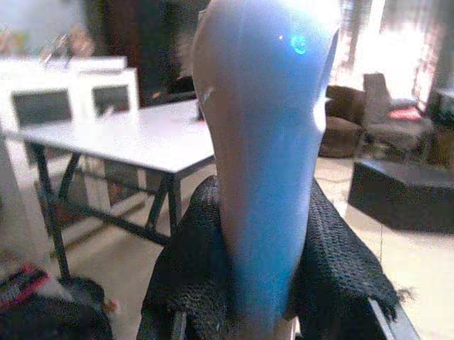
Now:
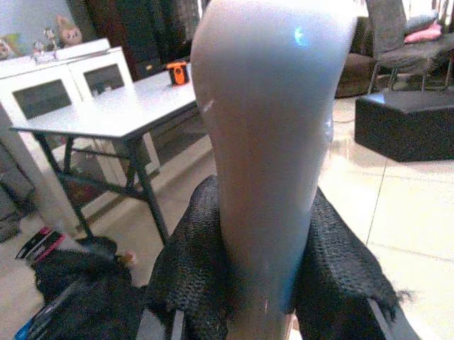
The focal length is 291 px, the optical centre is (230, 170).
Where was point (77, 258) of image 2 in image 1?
[61, 308]
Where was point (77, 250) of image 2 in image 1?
[63, 298]
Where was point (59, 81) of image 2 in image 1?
[66, 92]
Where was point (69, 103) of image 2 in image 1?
[72, 118]
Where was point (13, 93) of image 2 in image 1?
[12, 96]
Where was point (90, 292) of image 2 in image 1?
out of view
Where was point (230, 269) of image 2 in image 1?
on the gripper
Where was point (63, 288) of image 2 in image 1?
out of view
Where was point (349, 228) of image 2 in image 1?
on the gripper
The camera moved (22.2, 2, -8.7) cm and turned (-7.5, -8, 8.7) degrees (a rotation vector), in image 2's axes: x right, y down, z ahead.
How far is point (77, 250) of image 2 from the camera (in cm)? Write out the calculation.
In image 1: (63, 298)
Lens distortion: small
Corrected for the turn = (63, 298) rotated by (7.5, 8, -8.7) degrees = (136, 267)
Disparity in x = 136 - 77 = 59 px
Pixels from centre = 136 - 230 = -94 px
Depth = (focal length · move right - pixels from centre · move ahead) / disparity = (291 · 22.2 - (-94) · (-8.7)) / 59 = (6460.2 - 817.8) / 59 = 5642.4 / 59 = 95.6 cm
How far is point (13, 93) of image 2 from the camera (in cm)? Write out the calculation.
In image 1: (12, 96)
Lens distortion: small
Corrected for the turn = (12, 96) rotated by (7.5, 8, -8.7) degrees = (53, 92)
Disparity in x = 53 - 13 = 40 px
Pixels from centre = 53 - 230 = -177 px
Depth = (focal length · move right - pixels from centre · move ahead) / disparity = (291 · 22.2 - (-177) · (-8.7)) / 40 = (6460.2 - 1539.9) / 40 = 4920.3 / 40 = 123.0 cm
